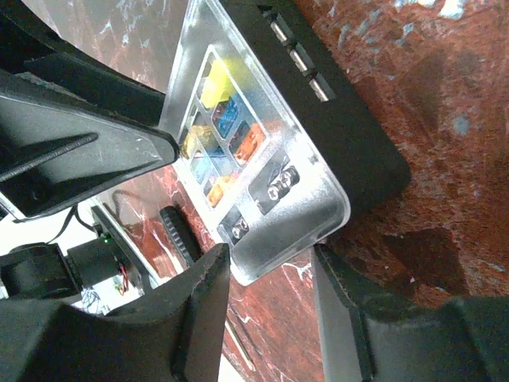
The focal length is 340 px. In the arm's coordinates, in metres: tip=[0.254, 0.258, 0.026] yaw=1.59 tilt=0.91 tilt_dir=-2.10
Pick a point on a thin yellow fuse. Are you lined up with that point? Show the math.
Thin yellow fuse: pixel (218, 89)
Where the gripper would land if it went straight down: (262, 247)
Offset right in the image: about -0.008 m
Offset up in the image: about 0.068 m
Image right, in the arm's axes = (cos(yaw), sin(yaw)) = (cos(1.59), sin(1.59)) = (-0.019, 1.000)
Image up, in the arm's axes = (-sin(yaw), cos(yaw)) = (-1.000, -0.019)
Move = offset right * image right + offset up * image up = -0.008 * (-0.019, 1.000) + 0.068 * (-1.000, -0.019) = (-0.068, -0.009) m
Goal = tip + move = (0.254, 0.258) + (-0.068, -0.009) = (0.186, 0.249) m
Distance to move = sqrt((-0.068)^2 + (-0.009)^2) = 0.069 m
Lined up (within 0.02 m)? 0.069 >= 0.02, so no
